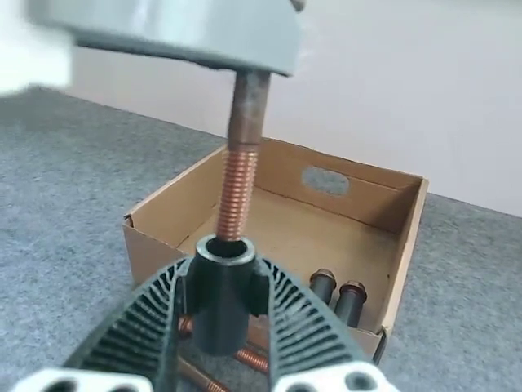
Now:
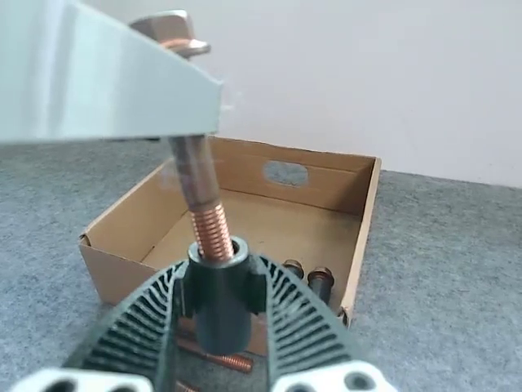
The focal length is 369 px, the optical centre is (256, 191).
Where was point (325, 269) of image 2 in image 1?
[359, 284]
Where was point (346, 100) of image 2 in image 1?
[396, 115]
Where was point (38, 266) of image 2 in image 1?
[75, 239]
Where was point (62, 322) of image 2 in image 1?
[94, 298]
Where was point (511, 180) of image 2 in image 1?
out of view
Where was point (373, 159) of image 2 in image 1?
[420, 179]
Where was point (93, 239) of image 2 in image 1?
[136, 221]
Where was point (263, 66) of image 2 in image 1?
[315, 71]
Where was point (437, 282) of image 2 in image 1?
[472, 314]
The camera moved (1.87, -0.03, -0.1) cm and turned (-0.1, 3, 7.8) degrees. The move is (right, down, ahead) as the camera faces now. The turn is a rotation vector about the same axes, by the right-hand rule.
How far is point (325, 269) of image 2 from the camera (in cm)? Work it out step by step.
Match in image 1: (359, 284)
Lens distortion: small
Without the rotation = (359, 284) rotated by (0.1, -3, -7.8) degrees = (350, 269)
Shift in x = 350 - 325 = 25 px
Pixels from centre = 350 - 256 = 94 px
Depth = (focal length * move right - pixels from centre * move ahead) / shift = (369 * 1.87 - 94 * (-0.1)) / 25 = (690.03 - (-9.4)) / 25 = 699.43 / 25 = 28.0 cm
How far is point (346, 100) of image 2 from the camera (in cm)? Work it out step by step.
Match in image 1: (396, 115)
Lens distortion: small
Without the rotation = (396, 115) rotated by (0.1, -3, -7.8) degrees = (363, 99)
Shift in x = 363 - 346 = 17 px
Pixels from centre = 363 - 256 = 107 px
Depth = (focal length * move right - pixels from centre * move ahead) / shift = (369 * 1.87 - 107 * (-0.1)) / 17 = (690.03 - (-10.7)) / 17 = 700.73 / 17 = 41.2 cm
